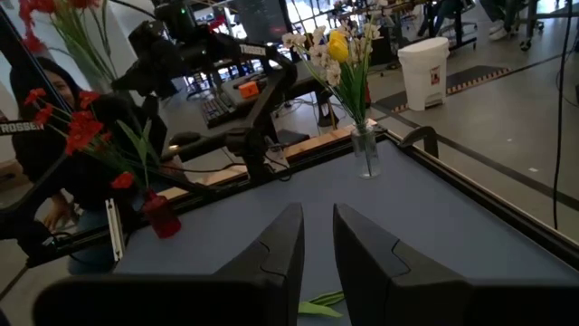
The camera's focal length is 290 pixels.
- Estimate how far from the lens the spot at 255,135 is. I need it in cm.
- It's about 75.2 cm away.
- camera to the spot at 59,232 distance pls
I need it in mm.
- 796 mm.
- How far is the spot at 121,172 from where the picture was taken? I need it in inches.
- The depth is 24.9 in.
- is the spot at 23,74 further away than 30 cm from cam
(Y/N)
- Y
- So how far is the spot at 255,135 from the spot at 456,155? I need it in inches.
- roughly 77.4 in
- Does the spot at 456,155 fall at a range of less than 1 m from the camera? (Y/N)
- N
